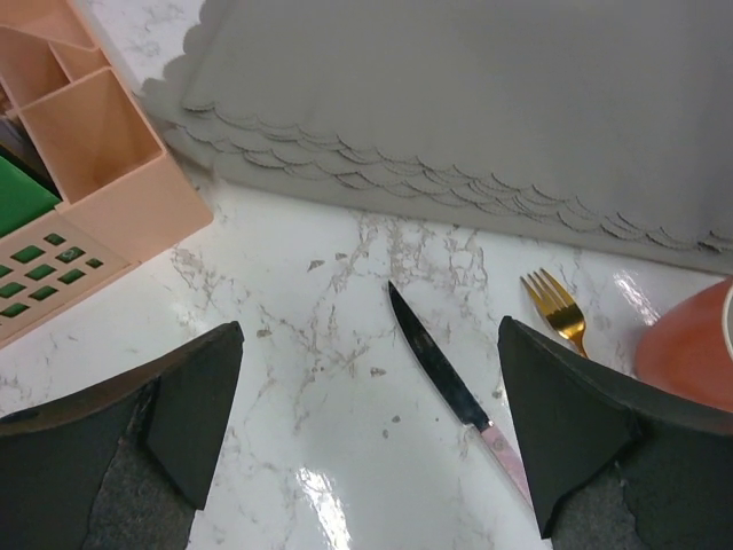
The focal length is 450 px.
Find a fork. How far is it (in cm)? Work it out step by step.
Pixel: (556, 304)
Endpoints: (531, 274), (582, 338)
Apparent size = √((582 − 531)² + (338 − 274)²) = 82 px
True size ≈ 5.8 cm
Depth = focal length × true size ÷ apparent size = 450 × 5.8 ÷ 82 = 31.8 cm
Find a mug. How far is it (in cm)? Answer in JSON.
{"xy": [683, 358], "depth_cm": 25.3}
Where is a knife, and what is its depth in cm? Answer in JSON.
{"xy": [426, 350], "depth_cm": 31.2}
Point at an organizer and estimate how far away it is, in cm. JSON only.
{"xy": [128, 205], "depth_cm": 28.0}
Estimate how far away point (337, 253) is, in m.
0.340
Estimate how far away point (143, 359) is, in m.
0.314
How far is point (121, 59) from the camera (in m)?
0.401
